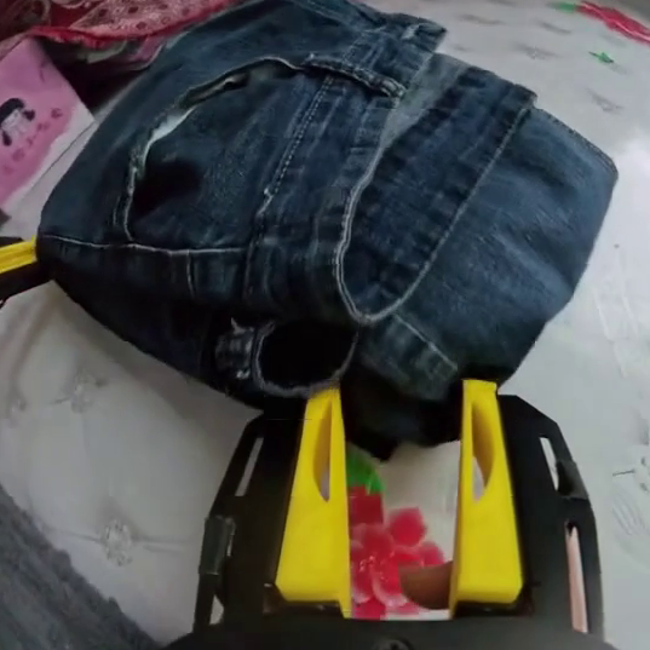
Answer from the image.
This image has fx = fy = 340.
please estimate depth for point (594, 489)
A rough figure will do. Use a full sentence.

Point (594, 489) lies at roughly 172mm from the camera.

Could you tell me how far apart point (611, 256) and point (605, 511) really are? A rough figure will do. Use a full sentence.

The real-world distance between point (611, 256) and point (605, 511) is approximately 229mm.

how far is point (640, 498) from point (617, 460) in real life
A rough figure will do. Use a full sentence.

Between point (617, 460) and point (640, 498), the distance is 39mm.

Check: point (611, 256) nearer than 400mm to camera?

yep

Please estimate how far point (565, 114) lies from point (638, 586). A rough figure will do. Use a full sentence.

The distance separating point (565, 114) and point (638, 586) is roughly 522mm.

